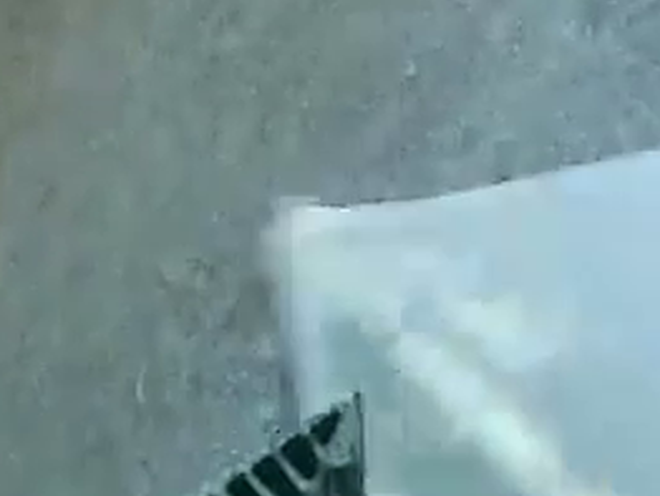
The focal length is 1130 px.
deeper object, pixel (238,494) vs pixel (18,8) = Pixel (18,8)
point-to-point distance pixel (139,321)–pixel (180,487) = 60 mm
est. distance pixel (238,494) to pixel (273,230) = 274 mm
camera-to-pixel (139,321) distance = 399 mm
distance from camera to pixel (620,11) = 357 mm
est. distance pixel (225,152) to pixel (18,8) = 121 mm
